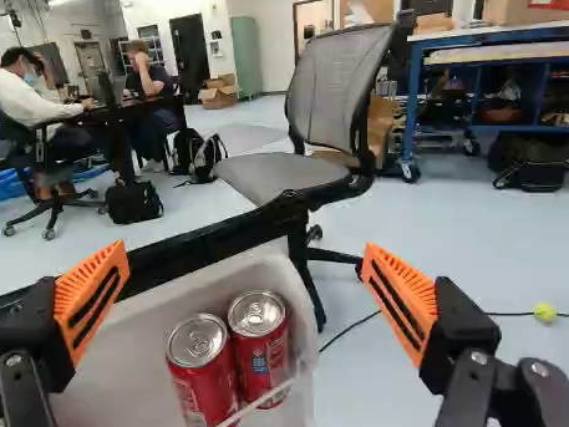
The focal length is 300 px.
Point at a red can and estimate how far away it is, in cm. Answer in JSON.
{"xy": [201, 360], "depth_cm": 24.1}
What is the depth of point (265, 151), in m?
3.355
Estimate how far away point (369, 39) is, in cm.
104.8
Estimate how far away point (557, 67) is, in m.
1.922
